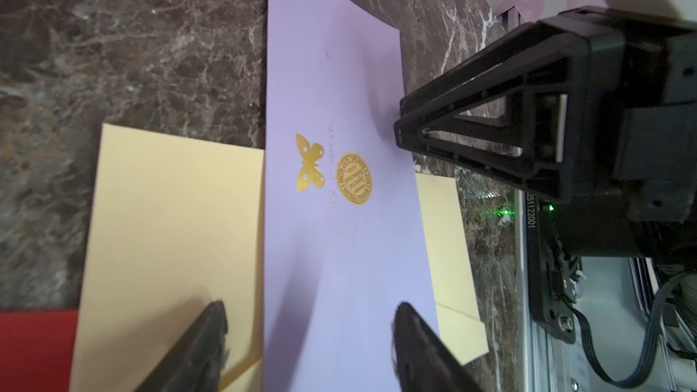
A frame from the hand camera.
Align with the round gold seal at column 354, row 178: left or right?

To bring the tool in line with the round gold seal at column 354, row 178, nudge it right.

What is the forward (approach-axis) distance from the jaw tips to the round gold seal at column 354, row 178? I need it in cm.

Measured along the approach axis, the fingertips are short of the round gold seal at column 354, row 178 by 6.8 centimetres.

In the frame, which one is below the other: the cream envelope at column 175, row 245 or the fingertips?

In the frame, the fingertips are below the cream envelope at column 175, row 245.

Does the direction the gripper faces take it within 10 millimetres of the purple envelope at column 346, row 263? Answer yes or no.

no

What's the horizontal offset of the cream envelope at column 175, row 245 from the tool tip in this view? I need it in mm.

Centering the tool tip on the cream envelope at column 175, row 245 calls for a sideways translation of 45 millimetres left.

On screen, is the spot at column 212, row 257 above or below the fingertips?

The spot at column 212, row 257 appears above the fingertips in the shot.

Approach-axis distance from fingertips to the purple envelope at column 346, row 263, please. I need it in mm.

Only counting the approach direction, the purple envelope at column 346, row 263 is forward of the fingertip plane by 37 millimetres.

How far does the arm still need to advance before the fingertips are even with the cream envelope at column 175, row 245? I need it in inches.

The gripper's remaining advance to be level with the cream envelope at column 175, row 245 is 0.4 inches.

